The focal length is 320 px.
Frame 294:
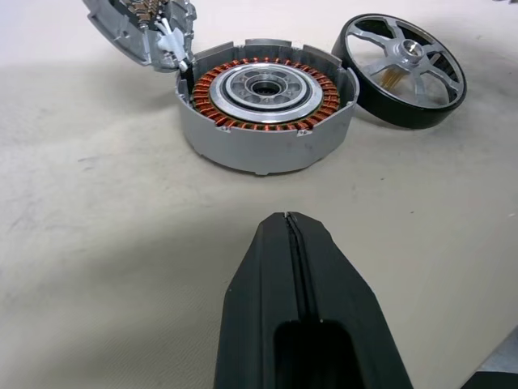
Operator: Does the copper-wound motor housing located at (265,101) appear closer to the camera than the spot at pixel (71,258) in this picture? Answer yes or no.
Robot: no
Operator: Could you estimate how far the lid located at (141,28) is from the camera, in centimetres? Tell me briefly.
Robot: 14.5 centimeters or so.
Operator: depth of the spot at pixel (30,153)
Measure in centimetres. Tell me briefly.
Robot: Roughly 15.9 centimeters.
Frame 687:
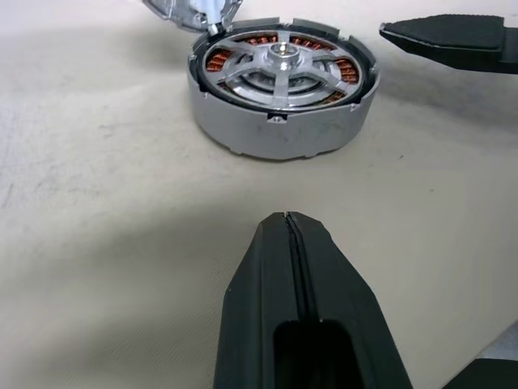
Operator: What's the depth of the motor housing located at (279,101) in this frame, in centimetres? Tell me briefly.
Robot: Approximately 14.2 centimeters.
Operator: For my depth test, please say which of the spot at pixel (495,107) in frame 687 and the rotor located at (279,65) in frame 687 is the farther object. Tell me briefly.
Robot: It's the spot at pixel (495,107) in frame 687.
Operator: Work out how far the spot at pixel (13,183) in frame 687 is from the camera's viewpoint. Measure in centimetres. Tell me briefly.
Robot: Roughly 13.5 centimeters from the viewpoint.
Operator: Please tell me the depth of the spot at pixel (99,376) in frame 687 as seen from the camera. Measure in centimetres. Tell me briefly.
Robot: Close to 9.2 centimeters.
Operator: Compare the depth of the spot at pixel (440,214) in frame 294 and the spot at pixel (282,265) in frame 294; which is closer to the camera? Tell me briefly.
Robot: The spot at pixel (282,265) in frame 294 is closer.
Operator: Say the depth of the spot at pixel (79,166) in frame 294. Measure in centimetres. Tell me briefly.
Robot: 15.5 centimeters.
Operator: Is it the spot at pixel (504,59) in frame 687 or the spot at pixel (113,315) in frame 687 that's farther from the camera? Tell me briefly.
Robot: The more distant is the spot at pixel (504,59) in frame 687.
